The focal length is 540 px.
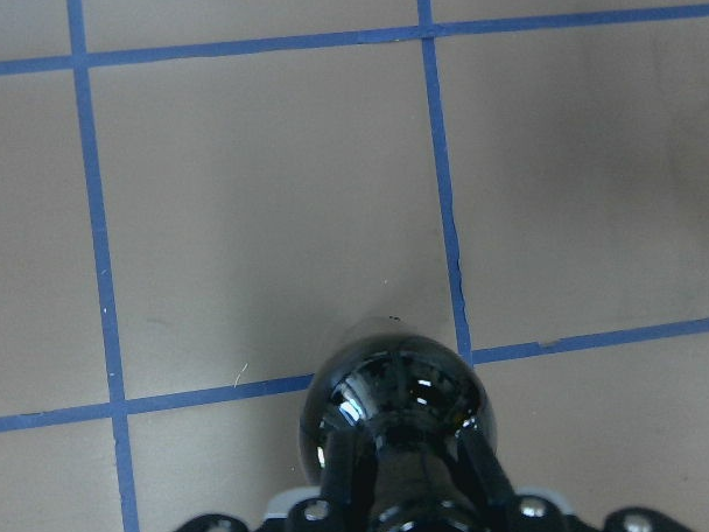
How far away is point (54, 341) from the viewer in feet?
1.212

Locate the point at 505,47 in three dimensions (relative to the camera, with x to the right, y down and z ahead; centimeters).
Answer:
(11.2, -16.2, 39.6)

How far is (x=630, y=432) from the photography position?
0.389m

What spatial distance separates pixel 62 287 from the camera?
0.371 m

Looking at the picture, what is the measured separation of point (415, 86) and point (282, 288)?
174mm

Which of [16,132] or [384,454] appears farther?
[16,132]

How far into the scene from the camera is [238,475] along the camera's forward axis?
37.2cm

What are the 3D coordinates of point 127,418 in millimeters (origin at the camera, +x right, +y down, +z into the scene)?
(-154, 104, 370)

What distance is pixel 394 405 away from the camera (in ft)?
0.558

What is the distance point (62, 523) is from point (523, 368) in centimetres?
33.4

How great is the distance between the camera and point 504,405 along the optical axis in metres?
0.385

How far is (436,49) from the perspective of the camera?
15.47 inches

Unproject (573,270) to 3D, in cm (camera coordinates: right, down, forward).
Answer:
(16.0, 0.3, 39.2)

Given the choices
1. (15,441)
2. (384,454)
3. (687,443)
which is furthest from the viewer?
(687,443)

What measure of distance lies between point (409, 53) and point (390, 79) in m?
0.025

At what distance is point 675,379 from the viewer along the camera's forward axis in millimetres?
393

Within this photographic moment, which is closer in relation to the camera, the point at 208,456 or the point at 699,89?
the point at 208,456

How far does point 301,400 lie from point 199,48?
0.258 m

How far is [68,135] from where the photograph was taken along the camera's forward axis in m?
0.376

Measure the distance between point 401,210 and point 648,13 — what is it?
0.244 meters

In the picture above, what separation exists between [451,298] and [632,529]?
0.286 m

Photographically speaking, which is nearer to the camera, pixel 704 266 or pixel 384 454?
pixel 384 454

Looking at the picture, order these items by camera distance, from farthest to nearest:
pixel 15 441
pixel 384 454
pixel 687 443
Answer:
1. pixel 687 443
2. pixel 15 441
3. pixel 384 454
